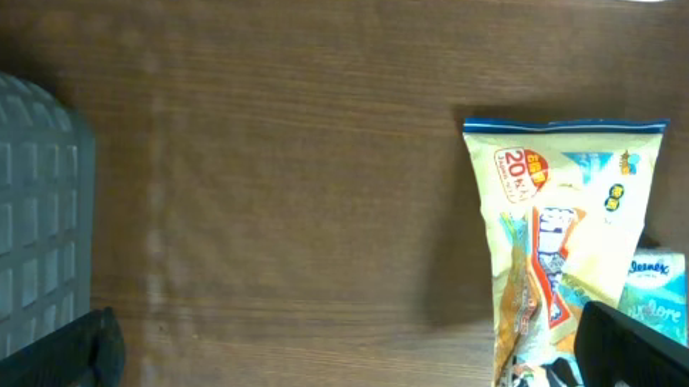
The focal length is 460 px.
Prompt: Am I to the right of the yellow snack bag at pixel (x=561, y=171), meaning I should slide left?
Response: No

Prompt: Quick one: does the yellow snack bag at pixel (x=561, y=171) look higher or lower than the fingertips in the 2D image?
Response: Higher

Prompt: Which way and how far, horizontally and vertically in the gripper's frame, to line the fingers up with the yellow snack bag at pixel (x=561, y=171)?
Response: 5.7 inches right; 2.8 inches down

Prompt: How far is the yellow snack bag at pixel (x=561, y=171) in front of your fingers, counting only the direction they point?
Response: 8.6 inches

